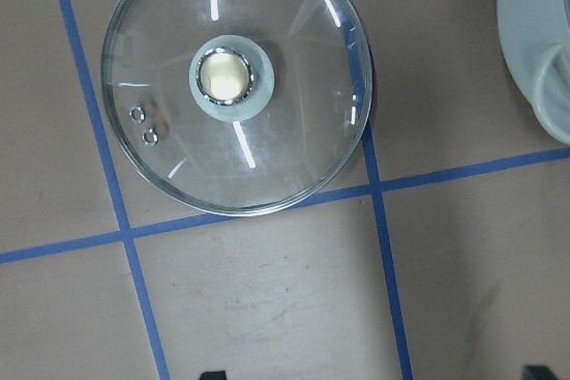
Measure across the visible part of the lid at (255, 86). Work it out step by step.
Physical size ~ 23.8 cm
Edge pixels: (102, 86), (371, 86)
Size in pixels = 371 - 102 = 269 px
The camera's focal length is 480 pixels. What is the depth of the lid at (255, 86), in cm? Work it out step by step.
Distance = focal length * physical size / size in pixels = 480 * 23.8 / 269 = 42.5 cm
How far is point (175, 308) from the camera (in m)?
0.472
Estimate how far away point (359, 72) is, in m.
0.430
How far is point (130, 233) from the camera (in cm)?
45.7
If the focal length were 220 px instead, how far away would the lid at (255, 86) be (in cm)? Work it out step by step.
Distance = focal length * physical size / size in pixels = 220 * 23.8 / 269 = 19.5 cm
